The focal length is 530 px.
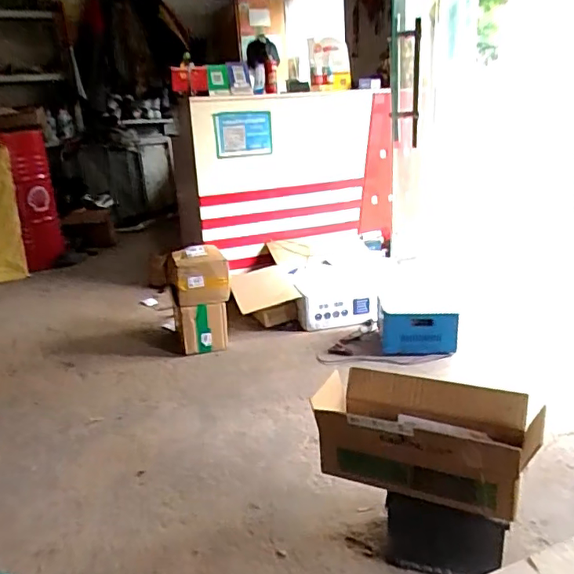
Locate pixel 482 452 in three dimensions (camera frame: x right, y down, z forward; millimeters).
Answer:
(337, 285, 920)

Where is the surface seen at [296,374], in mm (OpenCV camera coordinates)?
(33, 323, 1970)

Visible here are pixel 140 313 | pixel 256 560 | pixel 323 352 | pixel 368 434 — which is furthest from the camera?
pixel 140 313

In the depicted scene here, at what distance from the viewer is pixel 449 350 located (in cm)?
188.0

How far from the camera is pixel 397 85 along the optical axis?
2190 mm

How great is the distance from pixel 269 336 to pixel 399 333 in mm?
562

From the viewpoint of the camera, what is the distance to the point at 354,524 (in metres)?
1.228

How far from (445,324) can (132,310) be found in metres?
1.576

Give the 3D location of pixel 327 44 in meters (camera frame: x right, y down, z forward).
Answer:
(0.161, -0.967, 2.148)

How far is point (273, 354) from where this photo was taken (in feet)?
6.775

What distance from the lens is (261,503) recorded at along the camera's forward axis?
1310mm

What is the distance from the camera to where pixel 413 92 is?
2.192 metres

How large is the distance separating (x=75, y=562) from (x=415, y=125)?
6.547 feet

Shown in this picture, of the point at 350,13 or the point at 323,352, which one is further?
the point at 350,13

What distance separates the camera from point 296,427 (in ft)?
5.300

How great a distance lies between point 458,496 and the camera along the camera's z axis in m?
0.993

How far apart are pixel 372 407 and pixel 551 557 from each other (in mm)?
648

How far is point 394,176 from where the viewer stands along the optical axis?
106.05 inches

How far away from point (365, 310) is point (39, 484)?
4.434 ft

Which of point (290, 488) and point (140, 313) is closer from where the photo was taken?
point (290, 488)

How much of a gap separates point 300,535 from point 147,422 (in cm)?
70.1

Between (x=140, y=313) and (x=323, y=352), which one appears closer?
(x=323, y=352)

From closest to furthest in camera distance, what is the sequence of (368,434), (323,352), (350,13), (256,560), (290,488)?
(368,434) < (256,560) < (290,488) < (323,352) < (350,13)
